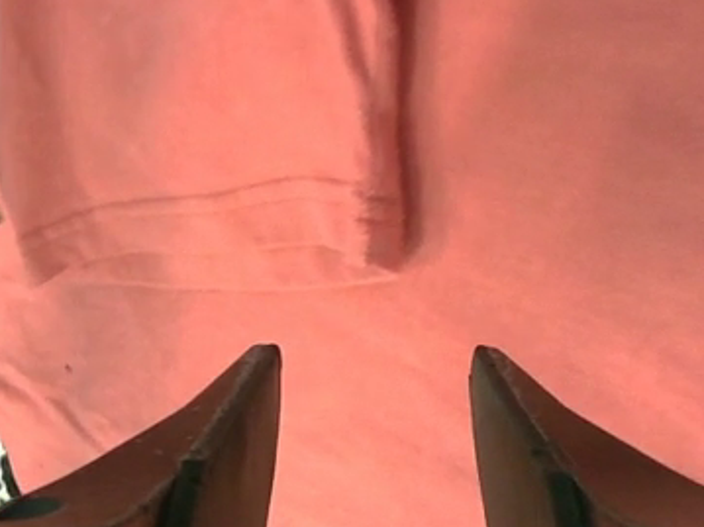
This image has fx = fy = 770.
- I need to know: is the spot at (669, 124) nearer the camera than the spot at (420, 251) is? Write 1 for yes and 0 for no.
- 1
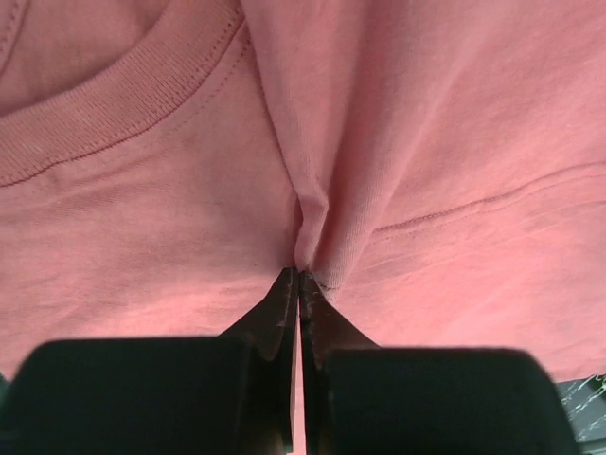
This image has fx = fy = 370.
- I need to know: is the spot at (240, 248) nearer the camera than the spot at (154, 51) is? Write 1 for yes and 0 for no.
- 0
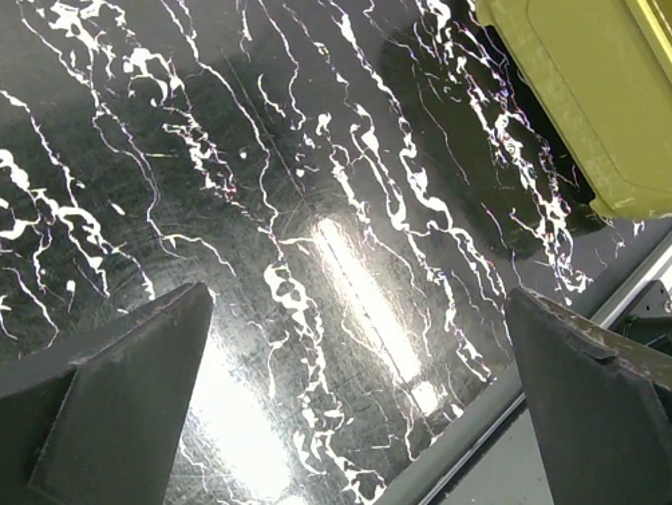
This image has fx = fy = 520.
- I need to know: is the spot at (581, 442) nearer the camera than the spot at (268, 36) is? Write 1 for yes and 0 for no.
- 1
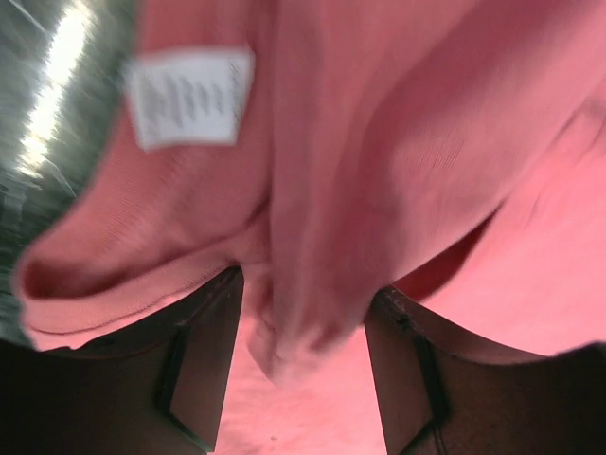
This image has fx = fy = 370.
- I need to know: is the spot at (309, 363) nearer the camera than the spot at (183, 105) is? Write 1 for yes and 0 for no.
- 0
